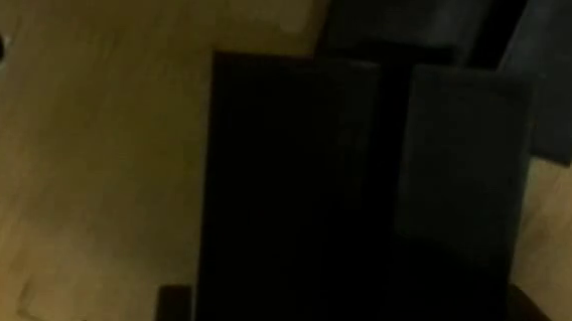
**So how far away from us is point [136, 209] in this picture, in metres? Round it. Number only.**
0.19

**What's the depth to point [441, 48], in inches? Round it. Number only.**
7

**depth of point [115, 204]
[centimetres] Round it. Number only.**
19

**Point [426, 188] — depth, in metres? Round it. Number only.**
0.15

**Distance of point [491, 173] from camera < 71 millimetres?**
No

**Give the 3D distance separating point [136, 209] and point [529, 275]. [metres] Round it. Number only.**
0.10

